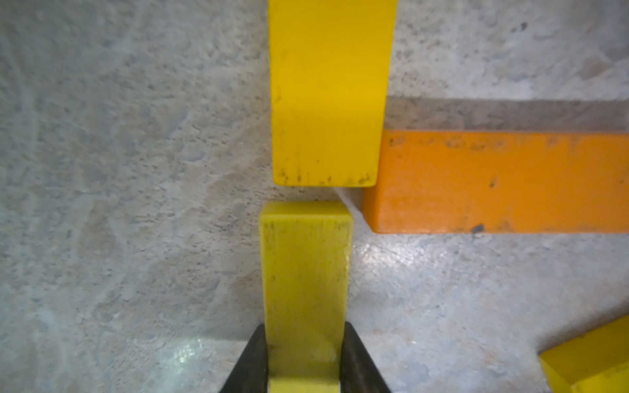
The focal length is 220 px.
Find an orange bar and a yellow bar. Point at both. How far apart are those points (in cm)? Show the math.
Orange bar: at (493, 183), depth ≈ 6.2 cm
Yellow bar: at (304, 272), depth ≈ 7.0 cm
Difference in the image plane ≈ 5.9 cm
Depth difference = 7.0 − 6.2 = 0.8 cm
Distance = √(difference in the image plane² + depth difference²) = √(5.9² + 0.8²) = 6.0 cm
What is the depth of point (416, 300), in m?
0.09
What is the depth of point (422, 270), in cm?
8.5
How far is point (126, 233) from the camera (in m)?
0.08
